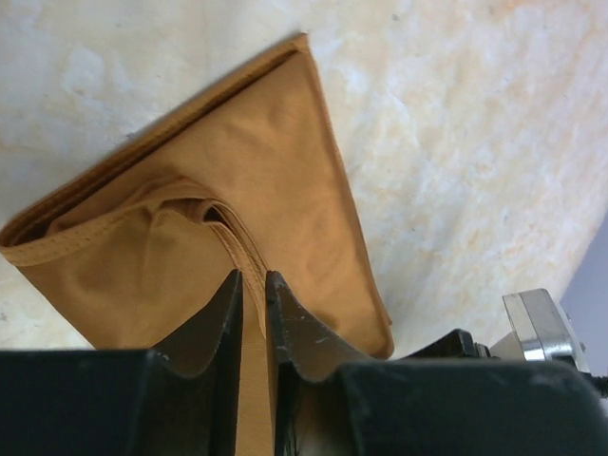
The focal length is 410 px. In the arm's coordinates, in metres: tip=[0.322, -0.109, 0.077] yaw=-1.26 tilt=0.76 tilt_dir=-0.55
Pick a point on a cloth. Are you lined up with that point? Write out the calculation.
Cloth: pixel (218, 197)
Where the gripper would land, going straight down: (180, 228)
Offset right in the image ≈ 0.019 m
Offset up in the image ≈ 0.012 m
Image right, in the arm's axes = (cos(yaw), sin(yaw)) = (cos(-1.26), sin(-1.26)) = (0.306, -0.952)
Image up, in the arm's axes = (-sin(yaw), cos(yaw)) = (0.952, 0.306)
Move = offset right × image right + offset up × image up = 0.019 × (0.306, -0.952) + 0.012 × (0.952, 0.306) = (0.017, -0.014) m
Target = tip + move = (0.322, -0.109) + (0.017, -0.014) = (0.339, -0.123) m
Length of the move = √(0.017² + (-0.014)²) = 0.022 m
Lined up (within 0.02 m)? 0.022 ≥ 0.02, so no
